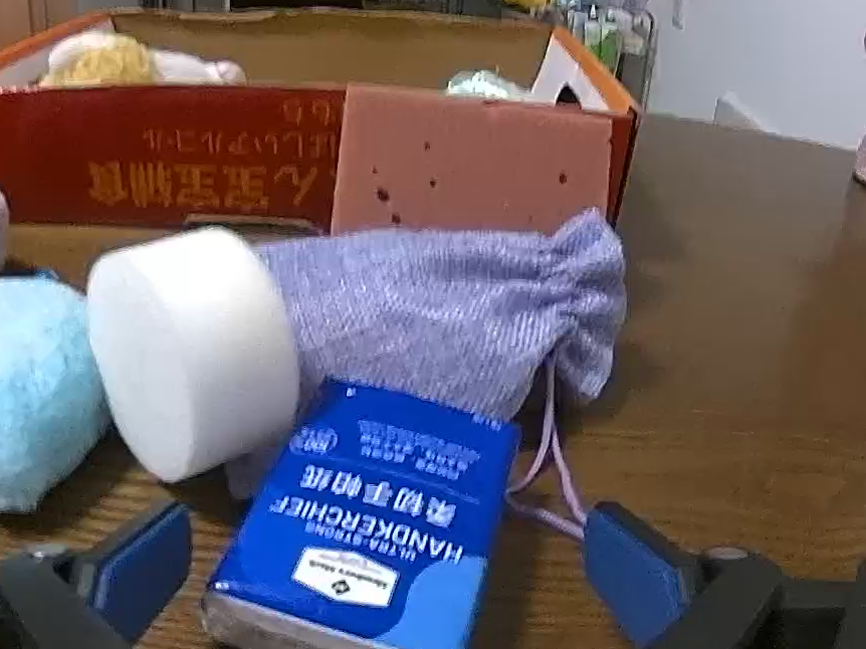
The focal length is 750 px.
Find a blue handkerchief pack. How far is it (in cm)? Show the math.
Position in the image: (371, 536)
Edges: (252, 502), (486, 572)
Apparent size = sqrt((486 - 252)^2 + (572 - 502)^2) = 244 px
Real size: about 5.2 cm
Depth = focal length * real size / apparent size = 750 * 5.2 / 244 = 16.0 cm
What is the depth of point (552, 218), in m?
0.260
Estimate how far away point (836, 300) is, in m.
0.313
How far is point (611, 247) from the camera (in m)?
0.220
